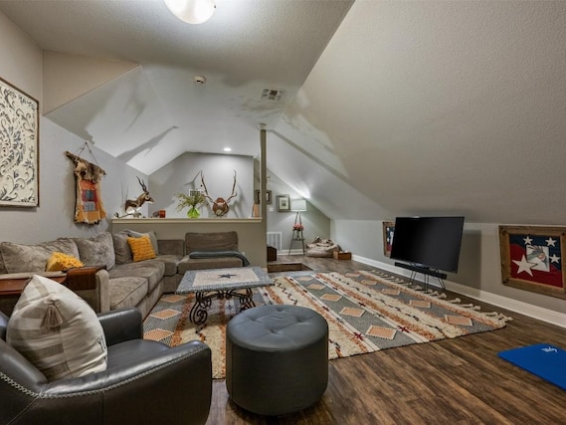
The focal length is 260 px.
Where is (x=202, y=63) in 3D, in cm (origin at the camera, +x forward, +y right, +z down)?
(273, -81, -152)

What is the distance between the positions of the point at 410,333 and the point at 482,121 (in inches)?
77.1

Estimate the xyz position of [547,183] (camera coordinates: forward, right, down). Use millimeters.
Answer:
(2240, 2356, -258)

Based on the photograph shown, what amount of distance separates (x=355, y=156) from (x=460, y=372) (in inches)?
111

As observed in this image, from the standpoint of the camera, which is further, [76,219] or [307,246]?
[307,246]

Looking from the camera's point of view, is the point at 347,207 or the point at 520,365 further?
the point at 347,207

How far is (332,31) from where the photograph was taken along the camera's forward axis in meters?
2.27

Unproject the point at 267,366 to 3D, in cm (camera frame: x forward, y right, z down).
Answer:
(139, -8, 81)

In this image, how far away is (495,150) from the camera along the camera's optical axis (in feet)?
7.51

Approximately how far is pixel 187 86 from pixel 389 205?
351cm

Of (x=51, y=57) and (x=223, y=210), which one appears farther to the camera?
(x=223, y=210)

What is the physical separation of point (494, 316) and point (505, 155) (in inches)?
66.3

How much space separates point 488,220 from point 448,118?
1626 millimetres

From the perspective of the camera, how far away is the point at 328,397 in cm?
159

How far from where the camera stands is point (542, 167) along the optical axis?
84.4 inches

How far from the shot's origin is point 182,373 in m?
1.03

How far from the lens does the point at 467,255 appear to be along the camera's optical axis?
349cm

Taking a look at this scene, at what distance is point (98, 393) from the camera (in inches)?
34.9

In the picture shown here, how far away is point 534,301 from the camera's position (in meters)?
2.70

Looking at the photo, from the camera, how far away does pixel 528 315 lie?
2727mm

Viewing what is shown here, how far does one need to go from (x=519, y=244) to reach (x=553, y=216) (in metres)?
0.48

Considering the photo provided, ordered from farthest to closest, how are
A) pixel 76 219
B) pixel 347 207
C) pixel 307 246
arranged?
pixel 307 246
pixel 347 207
pixel 76 219

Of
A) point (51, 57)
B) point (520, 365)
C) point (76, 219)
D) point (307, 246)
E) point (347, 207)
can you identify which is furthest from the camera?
point (307, 246)
